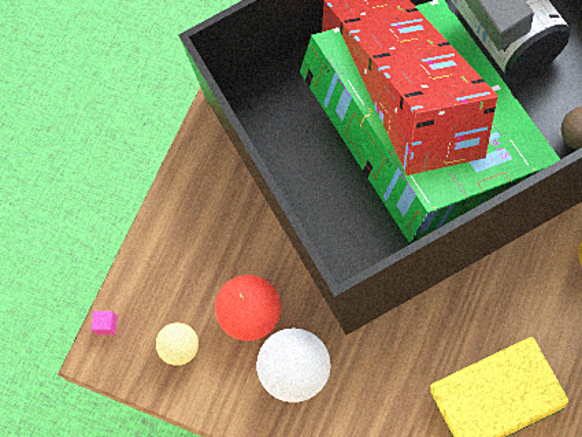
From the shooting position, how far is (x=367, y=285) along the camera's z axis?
0.897 metres

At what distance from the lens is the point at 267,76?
1101mm

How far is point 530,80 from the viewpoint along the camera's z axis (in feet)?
3.475

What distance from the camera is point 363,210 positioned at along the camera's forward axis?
40.55 inches

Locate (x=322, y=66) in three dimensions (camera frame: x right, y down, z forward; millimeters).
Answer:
(29, -142, 989)

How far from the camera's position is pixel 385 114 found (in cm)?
93.9

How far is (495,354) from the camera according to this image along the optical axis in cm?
93.5

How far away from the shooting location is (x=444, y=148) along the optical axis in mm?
918

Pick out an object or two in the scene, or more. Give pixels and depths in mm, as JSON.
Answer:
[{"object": "sponge", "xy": [499, 396], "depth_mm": 919}]

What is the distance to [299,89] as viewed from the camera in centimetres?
109.0

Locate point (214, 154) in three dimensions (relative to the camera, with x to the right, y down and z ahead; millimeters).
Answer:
(-78, -65, 1078)
